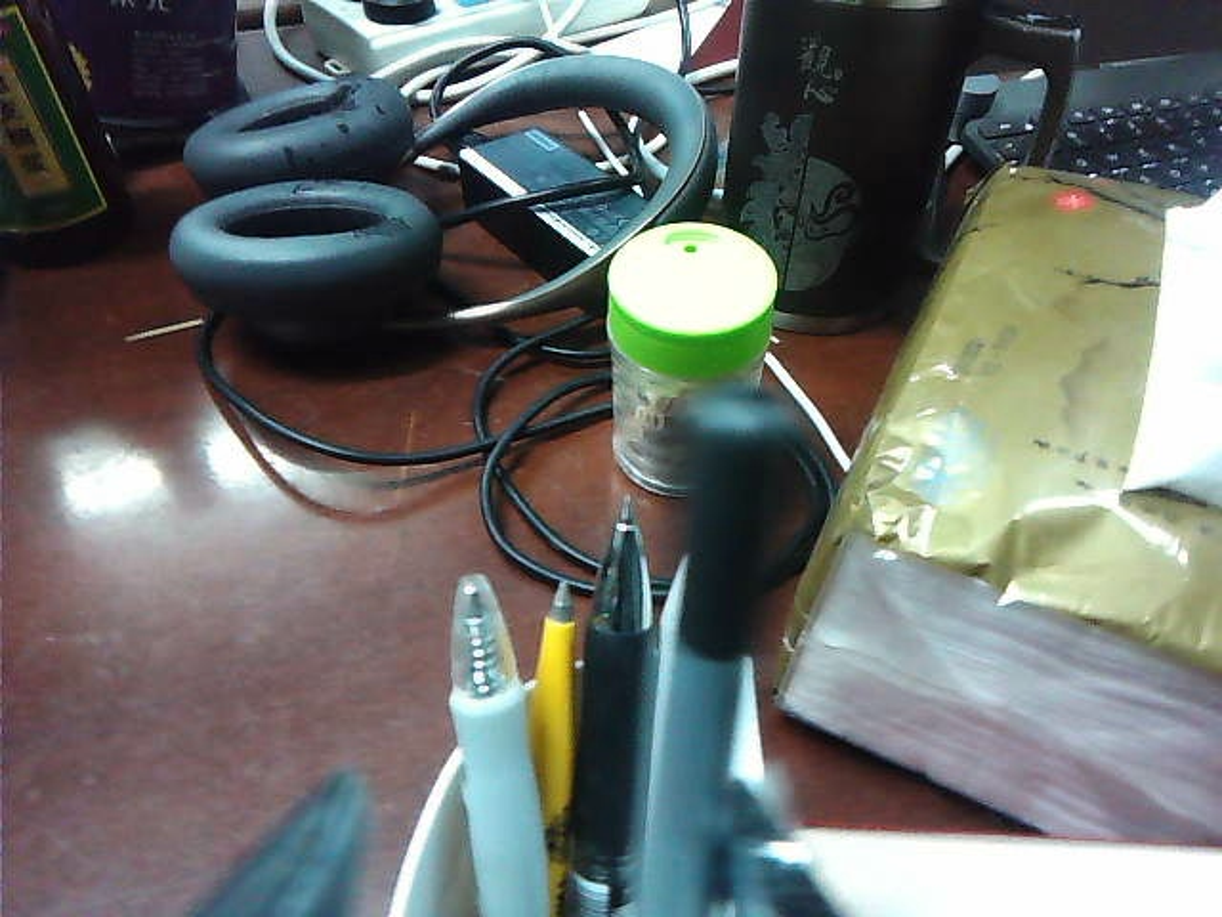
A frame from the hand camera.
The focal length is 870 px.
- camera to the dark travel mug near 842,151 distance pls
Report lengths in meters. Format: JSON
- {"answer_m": 0.310}
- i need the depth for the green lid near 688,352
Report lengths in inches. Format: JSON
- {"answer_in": 9.8}
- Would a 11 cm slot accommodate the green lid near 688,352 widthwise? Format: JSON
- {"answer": true}
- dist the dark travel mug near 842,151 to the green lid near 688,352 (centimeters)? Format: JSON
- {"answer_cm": 11.7}
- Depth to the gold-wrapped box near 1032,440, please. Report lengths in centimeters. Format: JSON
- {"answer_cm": 19.2}
